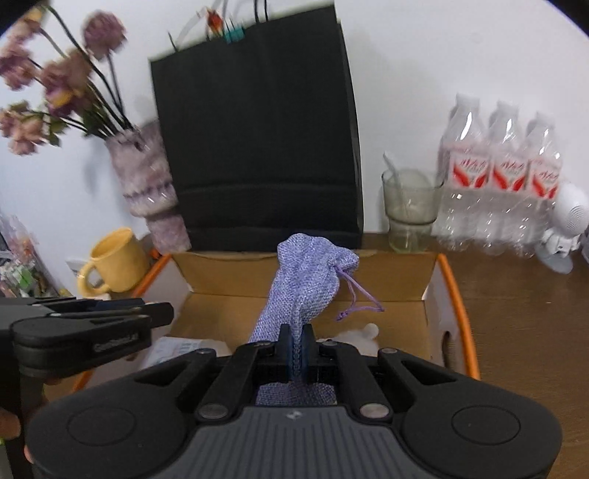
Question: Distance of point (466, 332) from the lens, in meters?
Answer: 0.176

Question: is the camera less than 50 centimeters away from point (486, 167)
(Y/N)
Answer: Y

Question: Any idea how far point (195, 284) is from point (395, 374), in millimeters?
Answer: 334

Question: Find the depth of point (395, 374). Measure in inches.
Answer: 2.8

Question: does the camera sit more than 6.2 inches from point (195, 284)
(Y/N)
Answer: Y

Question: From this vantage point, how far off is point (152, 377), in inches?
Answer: 2.7

